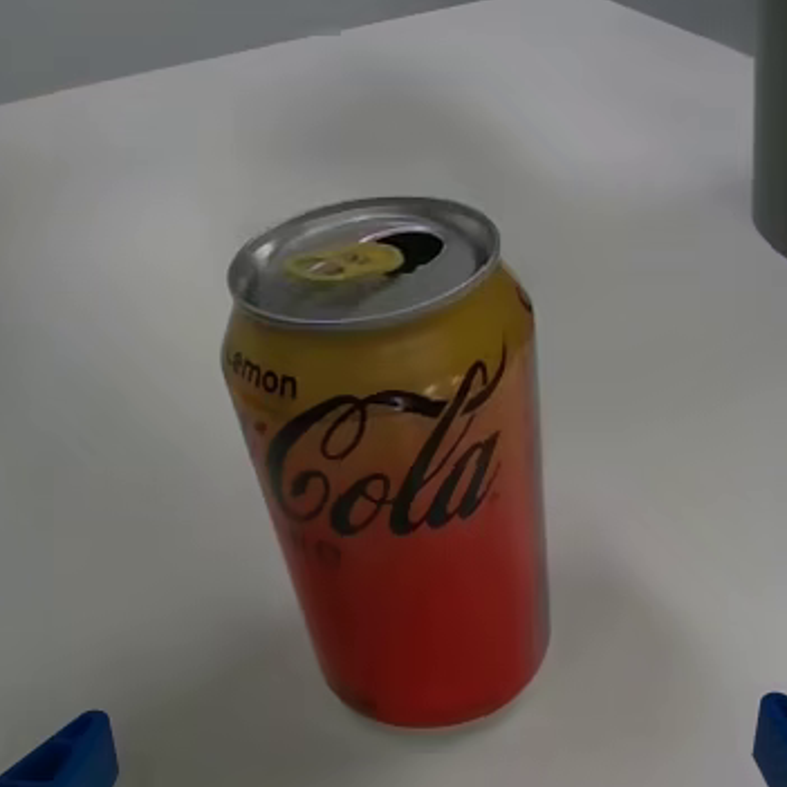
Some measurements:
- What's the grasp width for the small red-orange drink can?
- 60 millimetres.
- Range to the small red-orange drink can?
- 161 millimetres.
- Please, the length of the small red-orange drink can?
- 127 millimetres.
